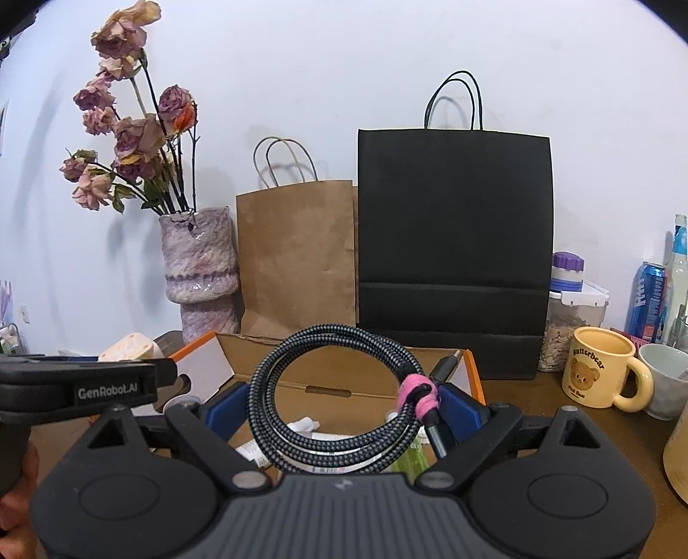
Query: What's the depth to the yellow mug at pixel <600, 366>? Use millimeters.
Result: ~288 mm
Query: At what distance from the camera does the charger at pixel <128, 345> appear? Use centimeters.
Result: ~18.8 cm
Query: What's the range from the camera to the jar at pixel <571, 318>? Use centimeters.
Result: ~36.4 cm
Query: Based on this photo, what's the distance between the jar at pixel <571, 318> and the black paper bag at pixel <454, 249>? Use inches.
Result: ~7.9 in
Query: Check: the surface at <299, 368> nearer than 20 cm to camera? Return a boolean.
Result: false
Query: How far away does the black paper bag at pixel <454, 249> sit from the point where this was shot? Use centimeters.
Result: ~37.5 cm
